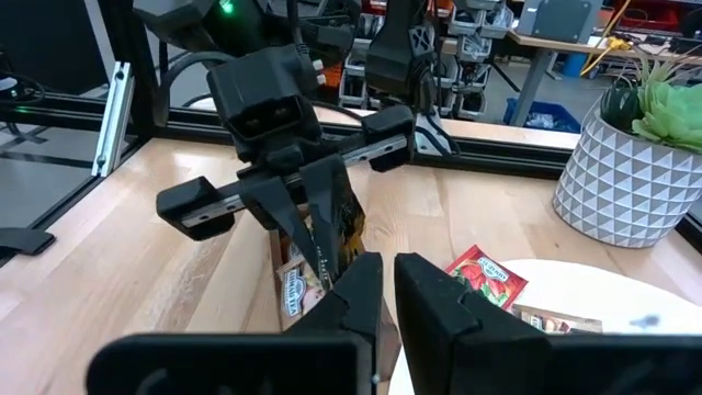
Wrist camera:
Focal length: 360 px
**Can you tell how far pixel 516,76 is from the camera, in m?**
3.34 m

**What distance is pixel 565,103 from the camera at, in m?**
2.92 m

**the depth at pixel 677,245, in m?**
0.42 m

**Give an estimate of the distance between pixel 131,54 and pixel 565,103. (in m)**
3.26 m

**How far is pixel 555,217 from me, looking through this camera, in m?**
0.45 m

